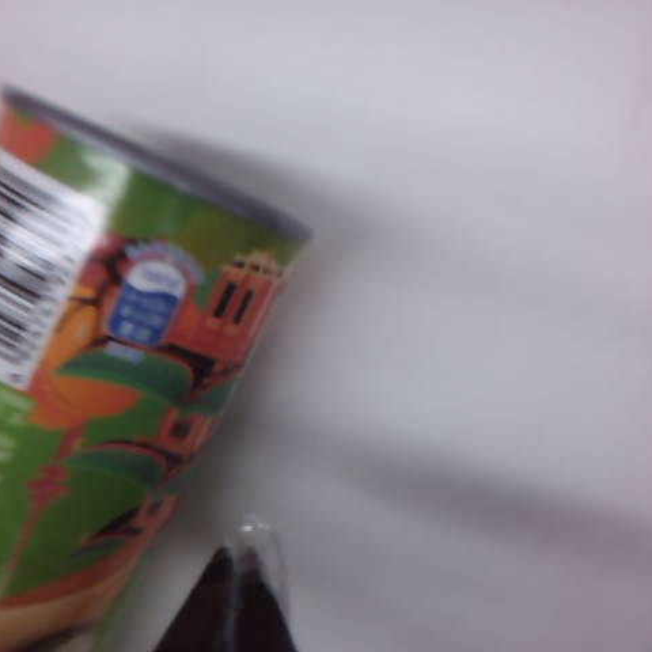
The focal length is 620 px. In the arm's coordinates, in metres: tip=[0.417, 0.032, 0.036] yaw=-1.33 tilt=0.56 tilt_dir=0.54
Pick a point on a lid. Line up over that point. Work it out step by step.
Lid: pixel (158, 169)
Going straight down, the gripper lands at: (306, 454)
Offset right in the image ≈ -0.014 m
Offset up in the image ≈ 0.062 m
Image right, in the arm's axes = (cos(yaw), sin(yaw)) = (cos(-1.33), sin(-1.33)) = (0.238, -0.971)
Image up, in the arm's axes = (-sin(yaw), cos(yaw)) = (0.971, 0.238)
Move = offset right × image right + offset up × image up = -0.014 × (0.238, -0.971) + 0.062 × (0.971, 0.238) = (0.057, 0.028) m
Goal = tip + move = (0.417, 0.032) + (0.057, 0.028) = (0.474, 0.060) m
Length of the move = √(0.057² + 0.028²) = 0.064 m
Lined up already (within 0.02 m)? 0.064 ≥ 0.02, so no
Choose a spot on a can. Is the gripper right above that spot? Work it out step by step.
Can: pixel (106, 281)
Going straight down, the gripper lands at: (306, 454)
Offset right in the image ≈ -0.023 m
Offset up in the image ≈ 0.044 m
Image right, in the arm's axes = (cos(yaw), sin(yaw)) = (cos(-1.33), sin(-1.33)) = (0.238, -0.971)
Image up, in the arm's axes = (-sin(yaw), cos(yaw)) = (0.971, 0.238)
Move = offset right × image right + offset up × image up = -0.023 × (0.238, -0.971) + 0.044 × (0.971, 0.238) = (0.037, 0.033) m
Goal = tip + move = (0.417, 0.032) + (0.037, 0.033) = (0.454, 0.065) m
Length of the move = √(0.037² + 0.033²) = 0.050 m
Lined up (within 0.02 m)? 0.050 ≥ 0.02, so no
